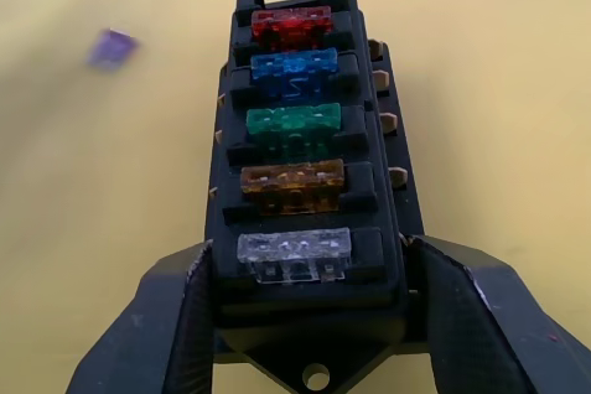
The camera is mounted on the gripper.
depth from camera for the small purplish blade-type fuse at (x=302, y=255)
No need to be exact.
approximately 3 inches

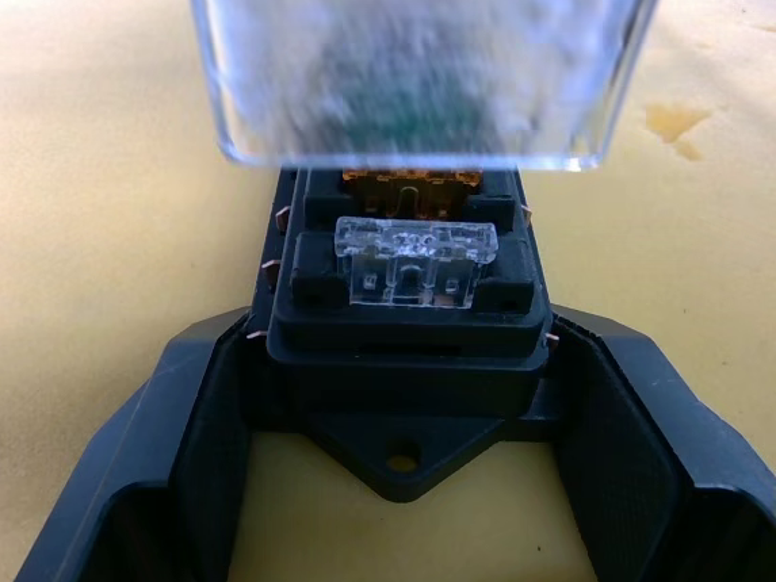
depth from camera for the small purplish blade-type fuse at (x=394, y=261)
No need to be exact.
approximately 3 inches

